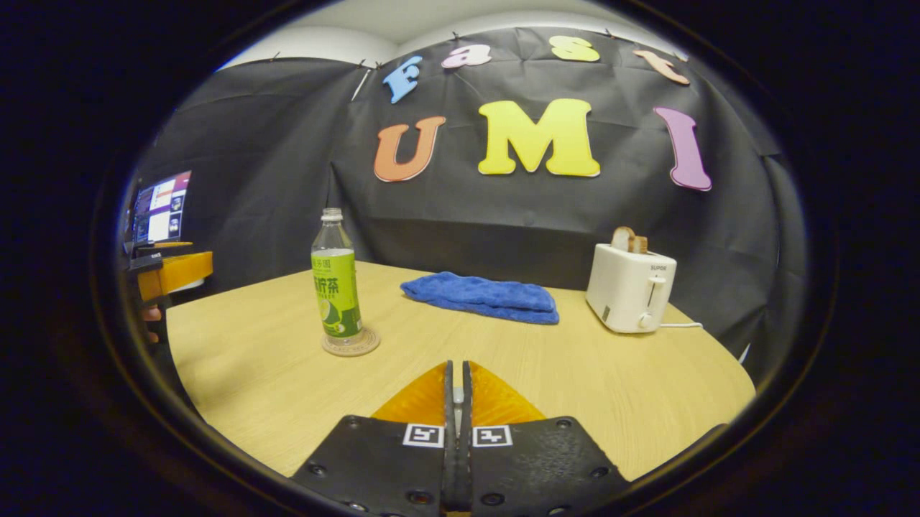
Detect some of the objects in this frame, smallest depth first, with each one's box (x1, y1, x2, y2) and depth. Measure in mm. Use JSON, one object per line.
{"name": "green plastic bottle", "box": [311, 208, 364, 347], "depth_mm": 264}
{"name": "round coaster", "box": [321, 327, 380, 357], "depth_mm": 314}
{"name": "white toaster", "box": [586, 243, 676, 333], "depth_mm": 324}
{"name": "bread slice", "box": [629, 236, 648, 254], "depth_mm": 371}
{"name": "bread slice", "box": [611, 226, 635, 251], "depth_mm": 415}
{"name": "blue towel", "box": [400, 272, 559, 325], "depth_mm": 459}
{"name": "yellow letter M", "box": [478, 98, 600, 177], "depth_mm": 504}
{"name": "orange letter U", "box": [374, 116, 446, 182], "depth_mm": 787}

